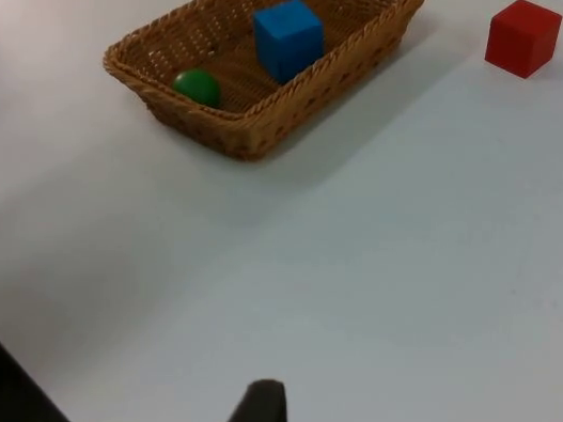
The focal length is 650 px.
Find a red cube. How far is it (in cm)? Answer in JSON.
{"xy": [521, 36], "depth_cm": 62.4}
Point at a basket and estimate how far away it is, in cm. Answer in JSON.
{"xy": [247, 140], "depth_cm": 55.4}
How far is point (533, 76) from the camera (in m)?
0.653
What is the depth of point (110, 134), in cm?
62.2
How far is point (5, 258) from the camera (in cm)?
51.9
